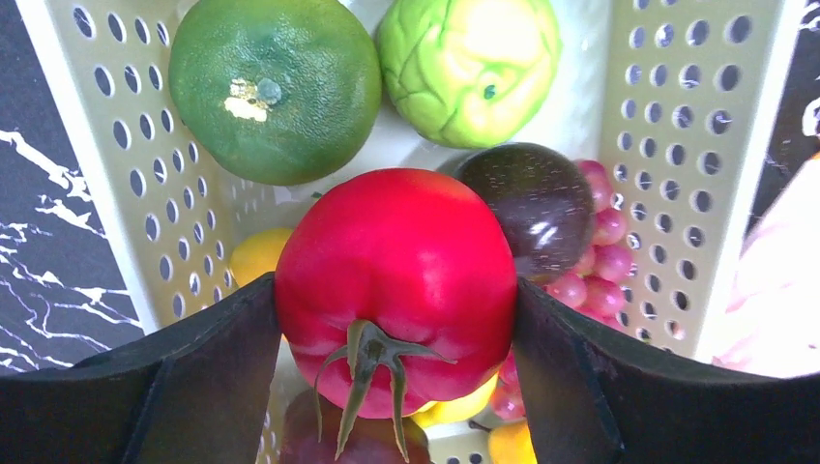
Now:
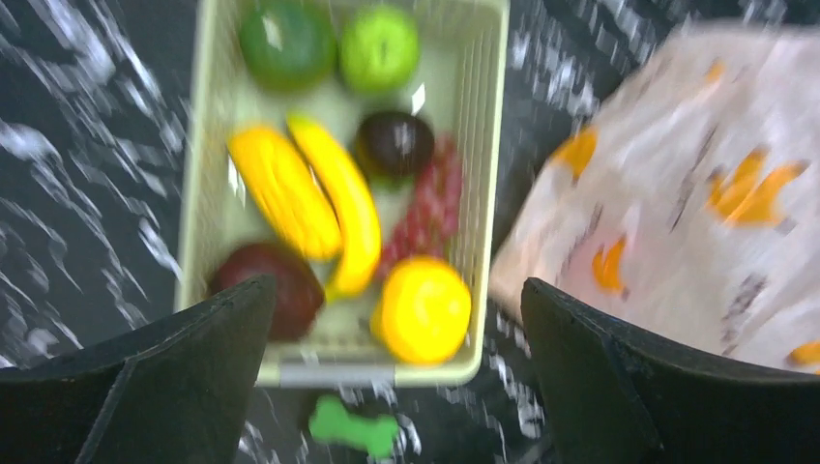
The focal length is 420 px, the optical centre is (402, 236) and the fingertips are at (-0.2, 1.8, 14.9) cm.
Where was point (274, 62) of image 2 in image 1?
[255, 153]
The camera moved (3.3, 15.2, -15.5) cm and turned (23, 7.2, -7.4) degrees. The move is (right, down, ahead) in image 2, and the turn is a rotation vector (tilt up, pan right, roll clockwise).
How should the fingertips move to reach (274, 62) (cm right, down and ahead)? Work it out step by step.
Match in image 1: (255, 153)
Lens distortion: small
Corrected for the turn = (255, 153) rotated by (-23, -7.2, 7.4) degrees = (195, 301)
Shift in y = 301 - 62 = 239 px
Pixels from centre = 301 - 236 = 65 px
Depth = (focal length * move down - pixels from centre * move ahead) / shift = (420 * 15.2 - 65 * (-15.5)) / 239 = (6384 - (-1007.5)) / 239 = 7391.5 / 239 = 30.9 cm
Right of the camera = (x - centre x) * depth / focal length = (274 - 402) * 30.9 / 420 = -9.4 cm
Down from the camera = (y - centre y) * depth / focal length = (62 - 236) * 30.9 / 420 = -12.8 cm
From the fingertips = (right, down, depth) - fingertips = (-9.4, -12.8, 30.9) - (-0.2, 1.8, 14.9) = (-9.2, -14.6, 16.0) cm
Between the fingers? no
